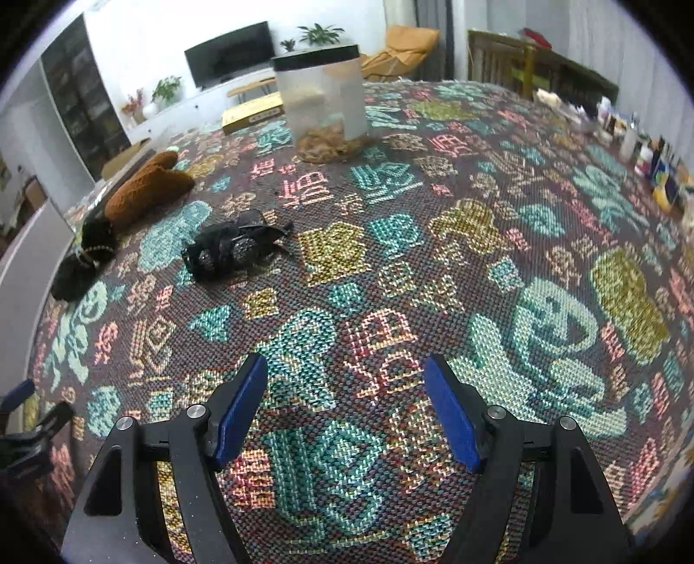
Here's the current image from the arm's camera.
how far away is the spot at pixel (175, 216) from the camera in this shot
25.4cm
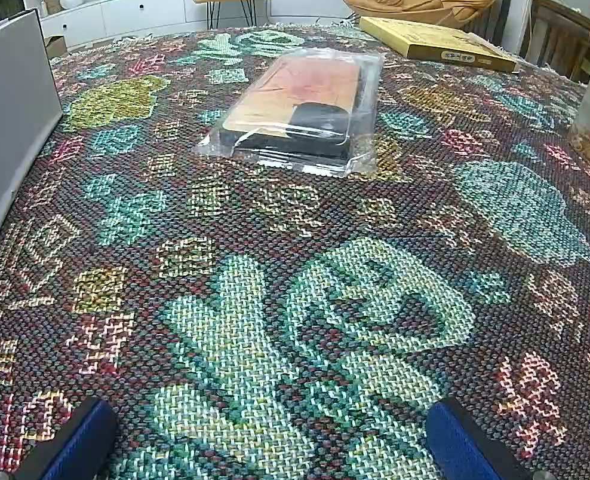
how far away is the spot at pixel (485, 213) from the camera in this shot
18.2cm
